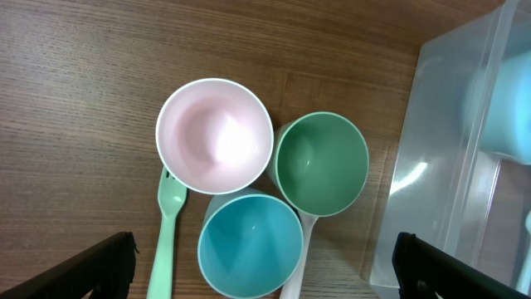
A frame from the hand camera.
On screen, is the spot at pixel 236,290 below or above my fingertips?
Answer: Below.
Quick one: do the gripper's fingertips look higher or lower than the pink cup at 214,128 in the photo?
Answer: Lower.
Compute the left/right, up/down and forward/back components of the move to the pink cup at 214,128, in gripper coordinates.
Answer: Left 1.9 in; down 0.8 in; forward 6.5 in.
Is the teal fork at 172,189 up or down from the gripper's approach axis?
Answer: Down.
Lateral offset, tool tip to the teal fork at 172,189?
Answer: Left 3.4 in.
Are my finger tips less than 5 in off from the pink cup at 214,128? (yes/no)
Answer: No.
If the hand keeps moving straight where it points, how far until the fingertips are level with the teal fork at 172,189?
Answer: 5.3 in.
